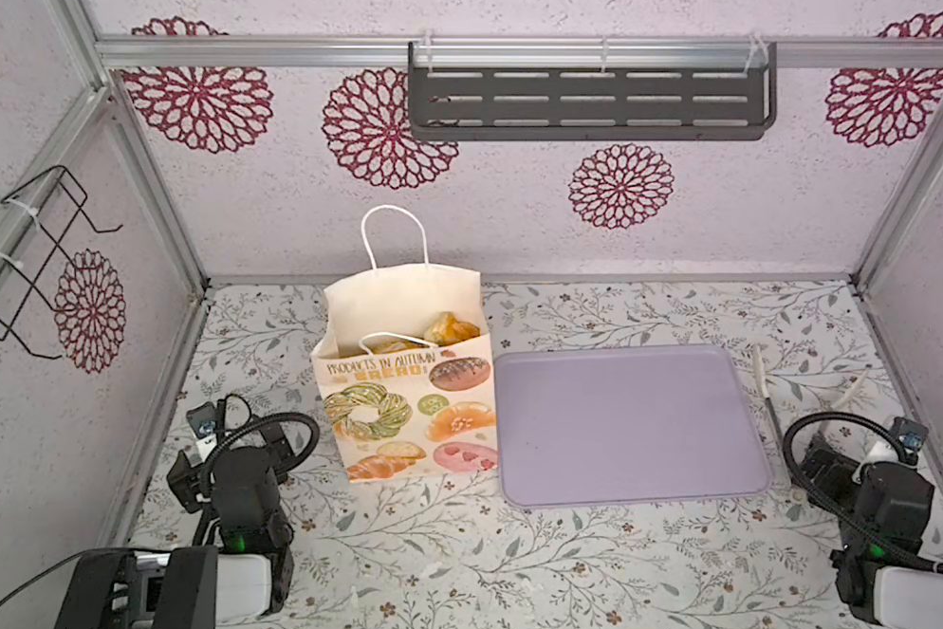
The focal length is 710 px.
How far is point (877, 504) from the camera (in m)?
0.73
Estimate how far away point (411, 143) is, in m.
1.08
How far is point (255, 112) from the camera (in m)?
1.04
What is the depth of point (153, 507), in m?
0.97
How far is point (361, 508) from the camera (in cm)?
97.0
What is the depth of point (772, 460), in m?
1.01
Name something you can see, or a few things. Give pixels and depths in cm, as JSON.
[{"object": "printed white paper bag", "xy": [406, 373], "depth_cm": 83.0}, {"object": "knotted golden bun", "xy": [446, 330], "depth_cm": 90.0}]
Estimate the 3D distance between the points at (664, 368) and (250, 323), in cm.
68.2
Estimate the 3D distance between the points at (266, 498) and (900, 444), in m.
0.69
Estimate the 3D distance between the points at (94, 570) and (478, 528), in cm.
52.6
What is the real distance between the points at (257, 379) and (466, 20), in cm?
61.2
